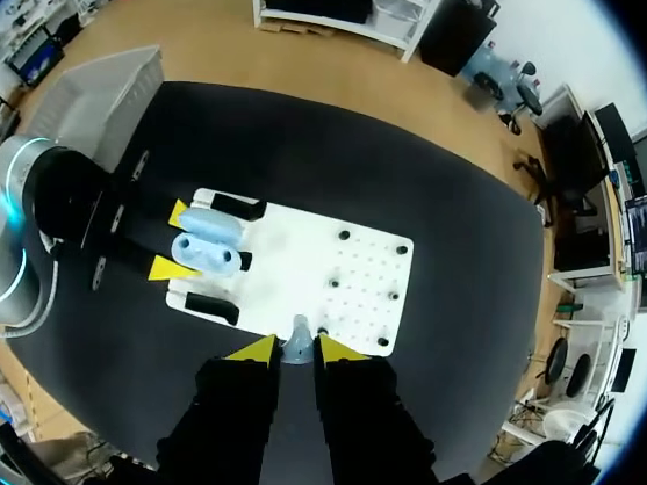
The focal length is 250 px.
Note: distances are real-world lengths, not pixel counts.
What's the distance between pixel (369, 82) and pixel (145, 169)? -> Approximately 145.6 cm.
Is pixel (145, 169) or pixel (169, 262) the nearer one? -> Going with pixel (169, 262).
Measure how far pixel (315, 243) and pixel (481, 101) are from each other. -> I'd say 186.8 cm.
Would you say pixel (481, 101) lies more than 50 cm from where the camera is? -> Yes
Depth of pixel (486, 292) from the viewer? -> 33.8 cm or so.
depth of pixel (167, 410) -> Estimated at 22.9 cm.
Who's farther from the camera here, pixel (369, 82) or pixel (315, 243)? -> That would be pixel (369, 82).
